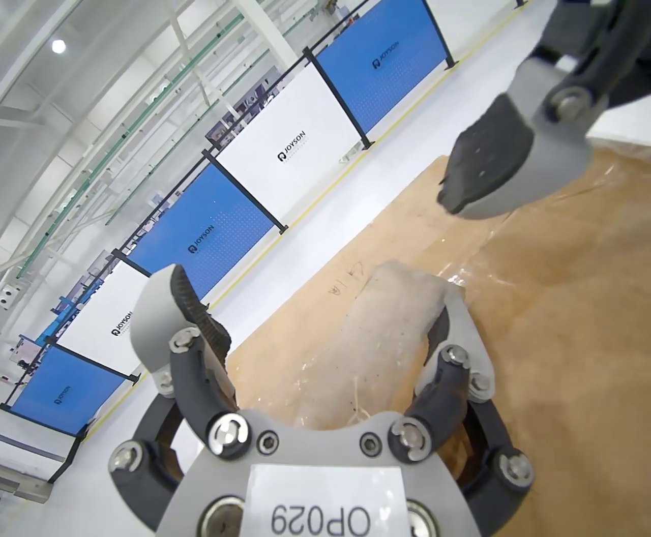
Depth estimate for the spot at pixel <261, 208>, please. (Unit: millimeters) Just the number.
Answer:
2898
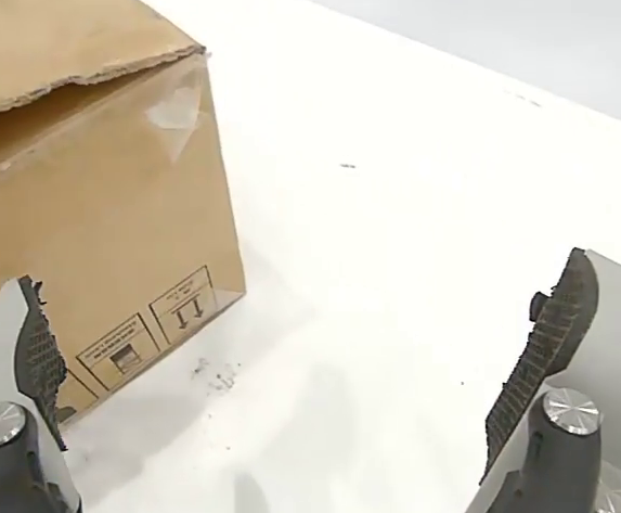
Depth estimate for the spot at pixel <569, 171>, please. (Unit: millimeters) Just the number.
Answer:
338
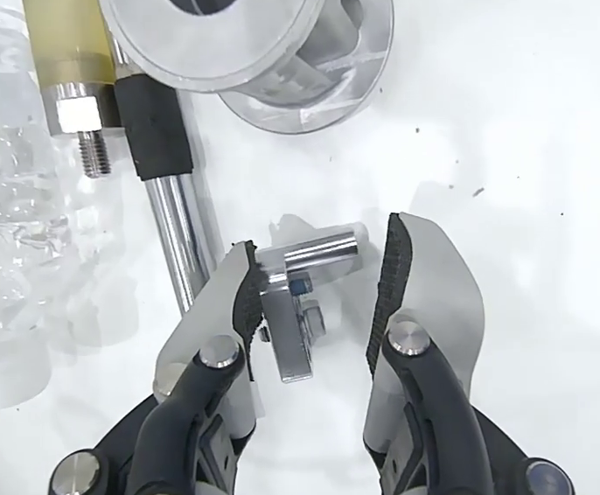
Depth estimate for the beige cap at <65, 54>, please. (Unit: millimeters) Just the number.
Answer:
136
